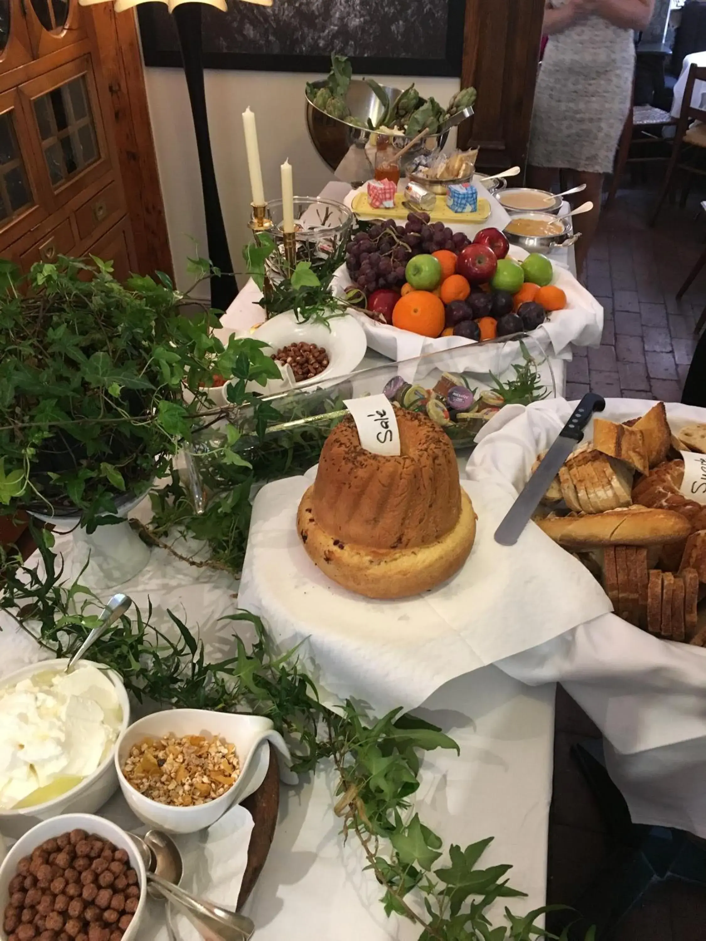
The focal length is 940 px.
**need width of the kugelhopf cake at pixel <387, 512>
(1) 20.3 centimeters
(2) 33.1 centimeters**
1

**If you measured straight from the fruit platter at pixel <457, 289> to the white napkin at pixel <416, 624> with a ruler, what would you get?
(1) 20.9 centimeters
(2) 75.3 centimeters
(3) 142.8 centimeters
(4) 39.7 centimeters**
2

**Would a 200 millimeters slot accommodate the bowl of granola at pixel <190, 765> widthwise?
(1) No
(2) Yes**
2

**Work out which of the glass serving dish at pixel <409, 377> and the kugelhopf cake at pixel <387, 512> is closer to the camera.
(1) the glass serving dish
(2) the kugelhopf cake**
2

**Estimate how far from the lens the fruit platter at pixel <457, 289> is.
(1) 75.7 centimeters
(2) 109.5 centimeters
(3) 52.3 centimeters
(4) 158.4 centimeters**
4

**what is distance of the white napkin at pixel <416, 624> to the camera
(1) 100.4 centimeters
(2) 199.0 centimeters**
1

